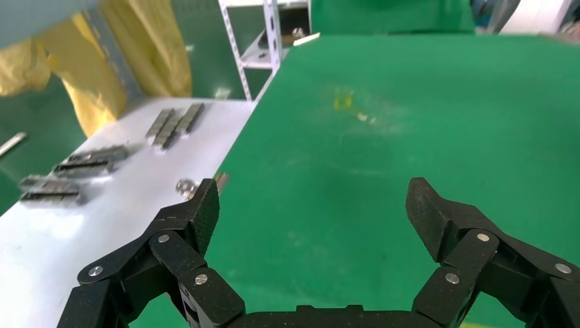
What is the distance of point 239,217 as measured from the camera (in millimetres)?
406

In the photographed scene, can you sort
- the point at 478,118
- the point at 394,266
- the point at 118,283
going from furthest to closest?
the point at 478,118
the point at 394,266
the point at 118,283

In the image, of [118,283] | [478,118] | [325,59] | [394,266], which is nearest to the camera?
[118,283]

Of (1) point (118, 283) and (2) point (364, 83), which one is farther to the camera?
(2) point (364, 83)

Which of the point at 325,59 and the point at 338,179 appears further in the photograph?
the point at 325,59

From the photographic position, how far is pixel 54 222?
1.710 feet

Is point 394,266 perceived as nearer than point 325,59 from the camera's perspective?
Yes

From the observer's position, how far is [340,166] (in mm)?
454

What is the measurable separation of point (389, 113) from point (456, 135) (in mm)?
114

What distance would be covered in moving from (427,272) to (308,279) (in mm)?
133

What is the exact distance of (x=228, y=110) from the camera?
0.723m

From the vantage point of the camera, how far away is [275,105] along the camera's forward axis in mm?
576

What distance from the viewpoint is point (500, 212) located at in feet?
1.225

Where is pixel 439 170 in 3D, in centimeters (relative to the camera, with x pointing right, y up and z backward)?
(21.5, -0.4, -42.9)

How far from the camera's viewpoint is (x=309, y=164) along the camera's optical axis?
1.514 ft

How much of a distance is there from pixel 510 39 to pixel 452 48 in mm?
135

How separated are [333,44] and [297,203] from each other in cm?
47.8

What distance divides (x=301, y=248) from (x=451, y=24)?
4.873 ft

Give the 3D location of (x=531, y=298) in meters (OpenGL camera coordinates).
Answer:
(0.079, -0.043, -0.096)

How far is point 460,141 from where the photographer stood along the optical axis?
18.25 inches

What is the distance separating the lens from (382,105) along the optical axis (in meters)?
0.543

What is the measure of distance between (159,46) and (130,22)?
76 mm

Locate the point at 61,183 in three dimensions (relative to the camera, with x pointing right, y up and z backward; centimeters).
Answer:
(-43.1, -3.0, -55.5)
